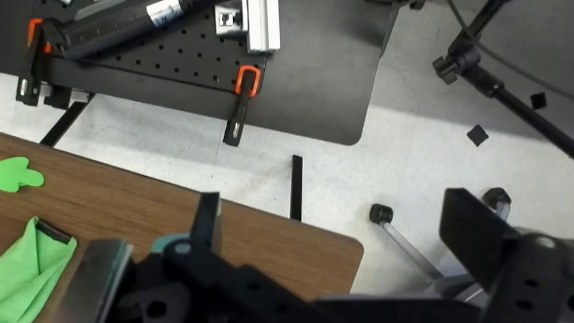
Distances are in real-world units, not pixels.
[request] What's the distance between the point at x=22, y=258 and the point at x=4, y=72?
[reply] 0.253 m.
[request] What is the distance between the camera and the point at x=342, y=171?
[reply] 1.329 m.
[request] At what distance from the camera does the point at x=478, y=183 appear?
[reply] 1.388 m.
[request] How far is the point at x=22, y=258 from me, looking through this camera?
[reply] 0.543 m.
